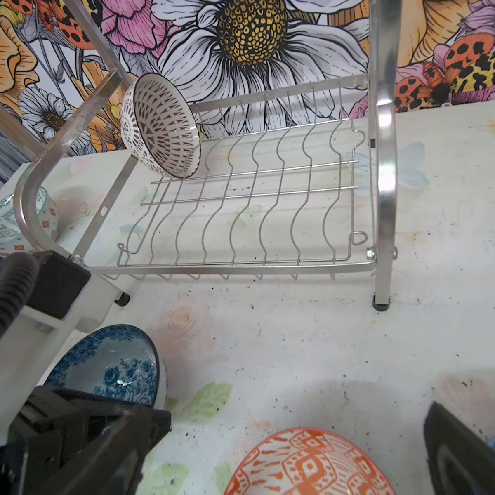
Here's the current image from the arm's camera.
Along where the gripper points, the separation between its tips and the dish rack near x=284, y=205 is 0.301 metres.
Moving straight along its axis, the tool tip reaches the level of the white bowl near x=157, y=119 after 0.358 metres.
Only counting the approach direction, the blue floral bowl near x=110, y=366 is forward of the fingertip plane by 0.144 metres.
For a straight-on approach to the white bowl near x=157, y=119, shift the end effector 0.170 metres to the left and 0.080 metres up.
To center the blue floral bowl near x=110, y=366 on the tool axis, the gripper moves 0.173 metres to the left and 0.125 metres down.
